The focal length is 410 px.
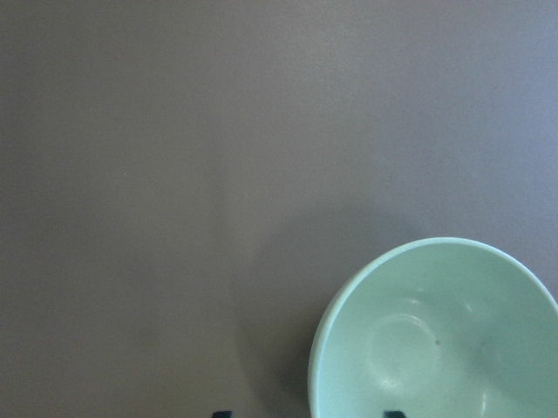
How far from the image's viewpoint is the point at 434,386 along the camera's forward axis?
229mm

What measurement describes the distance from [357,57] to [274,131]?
76 mm

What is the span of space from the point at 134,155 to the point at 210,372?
0.124 metres

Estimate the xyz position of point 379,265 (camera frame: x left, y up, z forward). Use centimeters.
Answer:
(-4.5, -2.4, 18.0)

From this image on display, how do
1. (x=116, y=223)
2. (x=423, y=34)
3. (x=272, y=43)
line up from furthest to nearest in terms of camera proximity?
1. (x=423, y=34)
2. (x=272, y=43)
3. (x=116, y=223)

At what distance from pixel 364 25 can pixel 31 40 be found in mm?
197

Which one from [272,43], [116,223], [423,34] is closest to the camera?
[116,223]

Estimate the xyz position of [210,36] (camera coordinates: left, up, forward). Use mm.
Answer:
(41, 105, 242)

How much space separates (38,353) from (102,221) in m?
0.071

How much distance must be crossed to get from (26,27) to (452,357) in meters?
0.300

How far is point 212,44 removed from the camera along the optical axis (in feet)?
0.791

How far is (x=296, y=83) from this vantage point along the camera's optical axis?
0.248 m

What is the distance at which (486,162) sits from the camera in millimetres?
265

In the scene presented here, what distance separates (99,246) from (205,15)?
14.8 cm

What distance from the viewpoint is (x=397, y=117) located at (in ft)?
0.845

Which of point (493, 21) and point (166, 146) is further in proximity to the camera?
point (493, 21)

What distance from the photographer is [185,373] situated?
0.211 m

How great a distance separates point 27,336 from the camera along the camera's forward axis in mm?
200

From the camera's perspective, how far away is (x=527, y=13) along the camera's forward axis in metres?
0.291

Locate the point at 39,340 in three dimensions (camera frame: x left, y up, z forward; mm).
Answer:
(119, -64, 200)

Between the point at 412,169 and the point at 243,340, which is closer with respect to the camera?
the point at 243,340

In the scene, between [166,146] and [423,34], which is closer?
[166,146]

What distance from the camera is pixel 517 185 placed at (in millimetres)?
267
